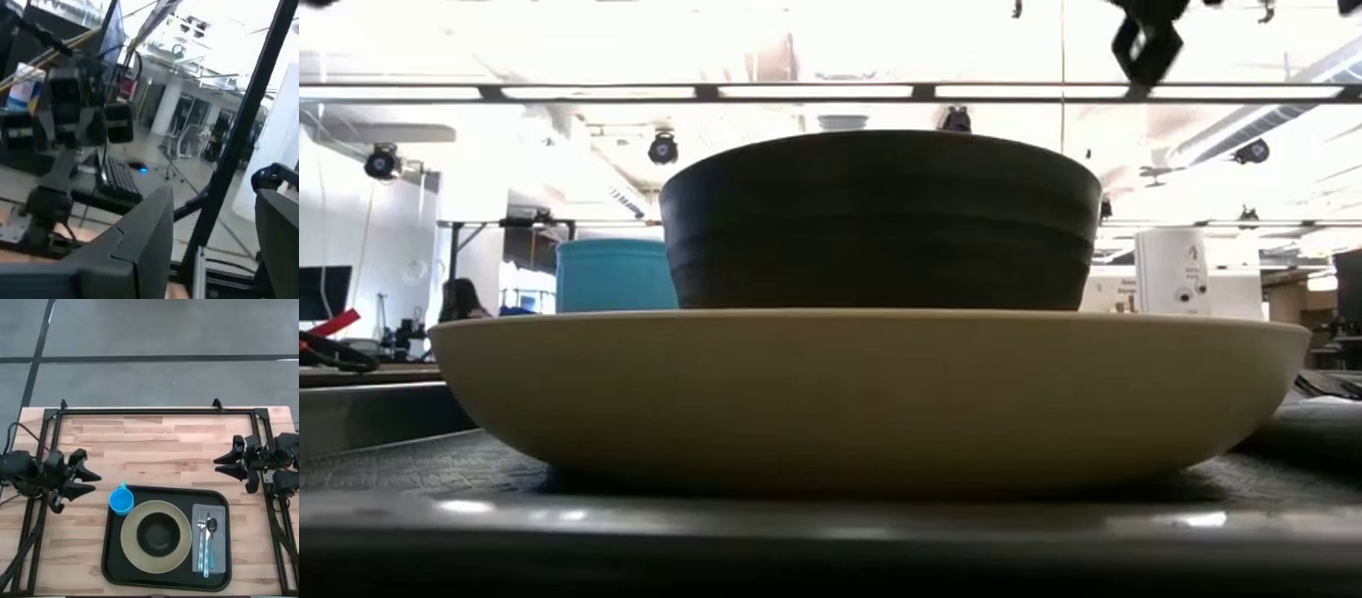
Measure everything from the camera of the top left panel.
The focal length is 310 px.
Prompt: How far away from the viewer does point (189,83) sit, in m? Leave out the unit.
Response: 5.055

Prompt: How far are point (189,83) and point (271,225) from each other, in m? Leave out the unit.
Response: 5.131

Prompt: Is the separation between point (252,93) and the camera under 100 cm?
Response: yes

